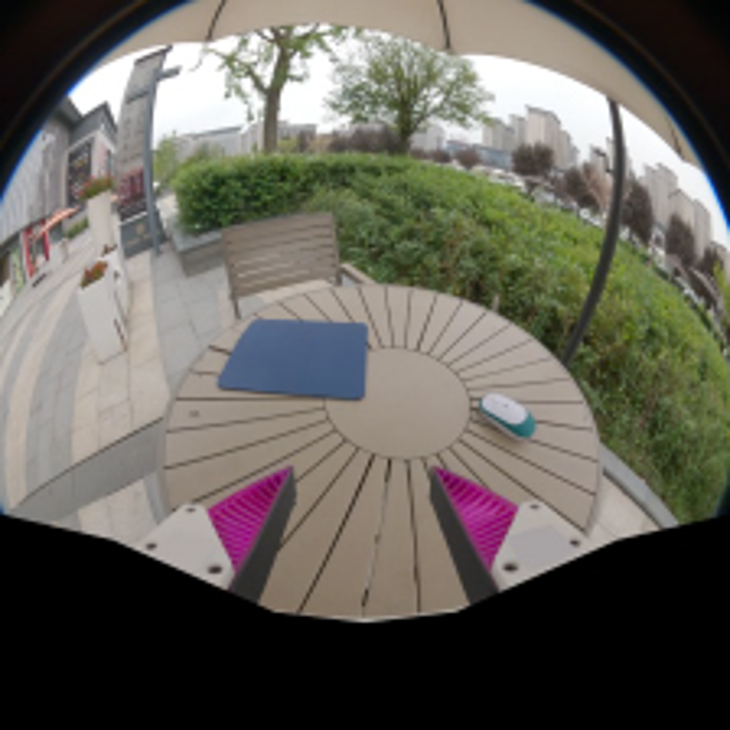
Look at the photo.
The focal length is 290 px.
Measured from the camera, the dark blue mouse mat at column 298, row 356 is 50.9 cm away.
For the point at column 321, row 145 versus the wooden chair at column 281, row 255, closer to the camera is the wooden chair at column 281, row 255.
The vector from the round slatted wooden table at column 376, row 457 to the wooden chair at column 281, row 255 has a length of 93.5 cm.
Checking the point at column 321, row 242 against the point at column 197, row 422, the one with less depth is the point at column 197, row 422.
